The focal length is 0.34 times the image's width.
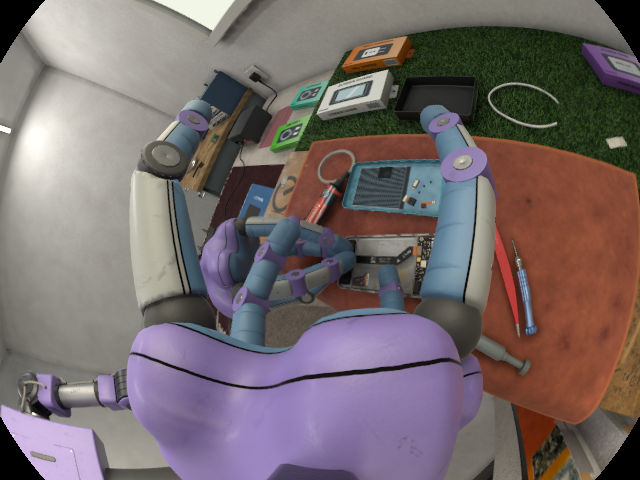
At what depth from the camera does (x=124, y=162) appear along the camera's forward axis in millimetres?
1188

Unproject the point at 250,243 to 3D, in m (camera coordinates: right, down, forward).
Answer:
(-0.089, 0.004, 0.271)

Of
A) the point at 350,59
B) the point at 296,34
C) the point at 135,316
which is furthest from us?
the point at 135,316

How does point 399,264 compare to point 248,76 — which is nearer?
point 399,264

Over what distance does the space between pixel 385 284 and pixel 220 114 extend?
97.9 centimetres

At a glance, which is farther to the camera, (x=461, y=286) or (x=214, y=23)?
(x=214, y=23)

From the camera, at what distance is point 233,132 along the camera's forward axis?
717mm

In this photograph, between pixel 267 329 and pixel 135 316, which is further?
pixel 135 316

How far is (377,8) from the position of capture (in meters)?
0.28

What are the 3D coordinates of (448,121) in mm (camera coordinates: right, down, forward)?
(67, -62, 90)

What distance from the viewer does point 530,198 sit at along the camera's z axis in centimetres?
15.3

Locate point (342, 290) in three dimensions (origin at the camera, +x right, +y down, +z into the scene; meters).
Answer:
(0.030, 0.067, 0.285)

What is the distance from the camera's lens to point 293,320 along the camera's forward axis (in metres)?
0.61

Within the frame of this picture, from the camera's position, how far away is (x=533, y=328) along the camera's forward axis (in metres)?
0.12

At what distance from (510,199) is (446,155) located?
0.561 ft

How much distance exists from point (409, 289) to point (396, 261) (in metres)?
0.04

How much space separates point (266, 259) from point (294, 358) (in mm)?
138

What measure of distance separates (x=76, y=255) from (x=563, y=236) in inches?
96.09

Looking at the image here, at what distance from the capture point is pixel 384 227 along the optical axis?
268 mm

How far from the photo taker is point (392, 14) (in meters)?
0.28

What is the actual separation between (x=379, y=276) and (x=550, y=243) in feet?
0.62

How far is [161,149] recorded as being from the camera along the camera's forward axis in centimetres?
6.5

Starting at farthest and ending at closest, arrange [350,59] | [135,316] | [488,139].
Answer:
1. [135,316]
2. [350,59]
3. [488,139]
